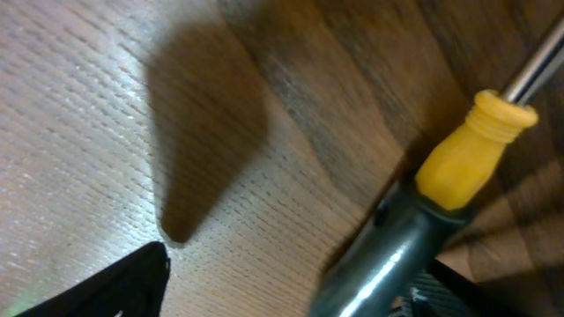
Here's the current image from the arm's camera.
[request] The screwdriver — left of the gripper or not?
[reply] no
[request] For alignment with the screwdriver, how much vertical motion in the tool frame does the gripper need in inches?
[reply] 1.4 in up
